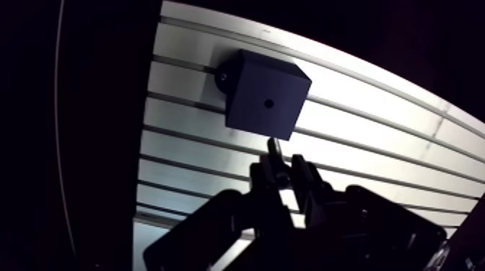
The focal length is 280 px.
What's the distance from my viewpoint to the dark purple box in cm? 28.1 centimetres
